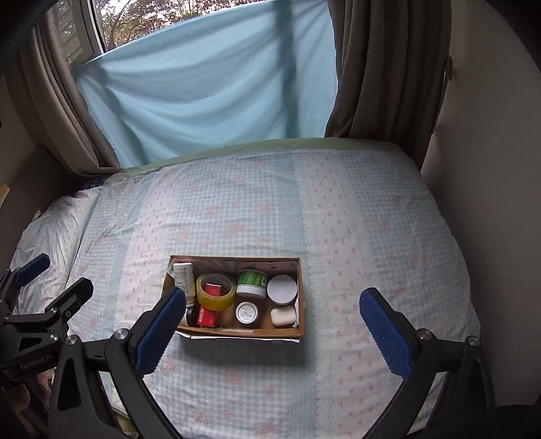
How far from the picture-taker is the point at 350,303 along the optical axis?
46.1 cm

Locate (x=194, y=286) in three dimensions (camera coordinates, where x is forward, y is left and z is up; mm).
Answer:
(465, 185, -133)

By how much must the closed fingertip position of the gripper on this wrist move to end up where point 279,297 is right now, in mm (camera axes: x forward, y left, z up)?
(321, -18, -112)

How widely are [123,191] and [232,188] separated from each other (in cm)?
56.4

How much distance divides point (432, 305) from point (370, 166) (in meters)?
0.519

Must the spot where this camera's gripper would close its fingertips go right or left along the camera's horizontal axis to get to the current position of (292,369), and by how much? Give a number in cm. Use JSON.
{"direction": "right", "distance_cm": 4.7}

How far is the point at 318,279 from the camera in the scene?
505 millimetres

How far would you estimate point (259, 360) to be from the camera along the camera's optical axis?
412mm

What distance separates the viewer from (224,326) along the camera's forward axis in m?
0.461

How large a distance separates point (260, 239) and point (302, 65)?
0.774 metres

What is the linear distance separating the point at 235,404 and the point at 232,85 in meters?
1.143

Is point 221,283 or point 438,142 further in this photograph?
point 438,142

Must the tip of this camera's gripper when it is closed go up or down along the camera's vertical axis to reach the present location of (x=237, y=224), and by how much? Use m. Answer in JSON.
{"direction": "up", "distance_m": 0.059}

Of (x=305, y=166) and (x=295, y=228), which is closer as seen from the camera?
(x=295, y=228)

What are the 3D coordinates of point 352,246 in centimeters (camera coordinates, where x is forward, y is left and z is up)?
(53.6, -22.3, -4.0)

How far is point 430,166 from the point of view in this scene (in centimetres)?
73.3

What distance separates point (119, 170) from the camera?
930 mm

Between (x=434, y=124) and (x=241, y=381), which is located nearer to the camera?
(x=241, y=381)

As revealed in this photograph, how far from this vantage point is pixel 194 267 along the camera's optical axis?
0.494 m

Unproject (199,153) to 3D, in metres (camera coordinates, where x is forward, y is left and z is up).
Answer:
(0.824, 0.314, 0.343)

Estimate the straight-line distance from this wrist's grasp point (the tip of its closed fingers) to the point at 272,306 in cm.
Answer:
37.9

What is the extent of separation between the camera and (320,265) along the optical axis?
0.521 metres

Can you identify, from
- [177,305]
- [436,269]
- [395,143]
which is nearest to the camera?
[177,305]

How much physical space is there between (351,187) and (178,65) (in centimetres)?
91.0

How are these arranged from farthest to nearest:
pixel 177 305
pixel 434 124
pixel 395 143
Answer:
pixel 395 143, pixel 434 124, pixel 177 305

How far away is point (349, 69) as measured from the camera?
0.524m

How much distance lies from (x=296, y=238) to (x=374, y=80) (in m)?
0.642
